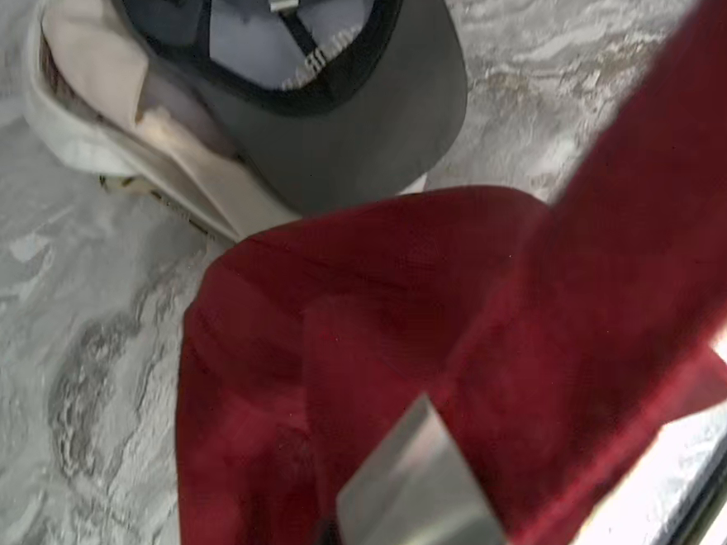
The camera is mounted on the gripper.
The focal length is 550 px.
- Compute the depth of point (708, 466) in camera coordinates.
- approximately 36.4 centimetres
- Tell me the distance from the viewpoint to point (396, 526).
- approximately 7.9 centimetres
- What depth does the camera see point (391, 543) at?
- approximately 7.8 centimetres
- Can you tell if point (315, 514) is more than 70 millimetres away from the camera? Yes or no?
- yes
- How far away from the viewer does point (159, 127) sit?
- approximately 29.7 centimetres
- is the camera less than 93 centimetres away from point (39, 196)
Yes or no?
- yes
